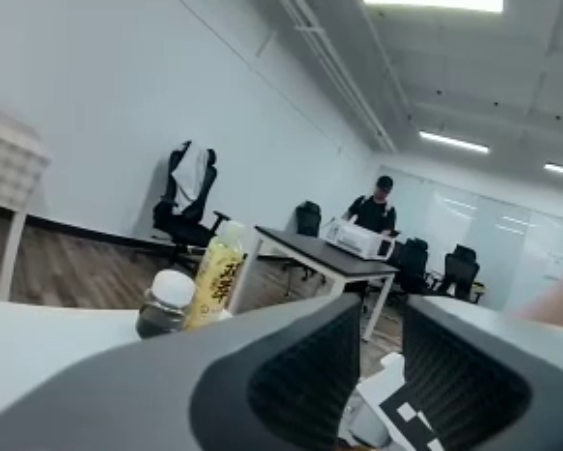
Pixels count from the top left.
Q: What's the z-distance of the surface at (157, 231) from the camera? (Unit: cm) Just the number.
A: 302.6
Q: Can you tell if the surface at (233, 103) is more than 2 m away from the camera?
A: Yes
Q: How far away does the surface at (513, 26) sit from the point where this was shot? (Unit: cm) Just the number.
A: 200.8
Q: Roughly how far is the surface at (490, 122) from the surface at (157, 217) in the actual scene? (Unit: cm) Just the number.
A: 507.9
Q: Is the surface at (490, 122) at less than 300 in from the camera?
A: Yes
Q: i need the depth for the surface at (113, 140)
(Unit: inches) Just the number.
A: 93.3
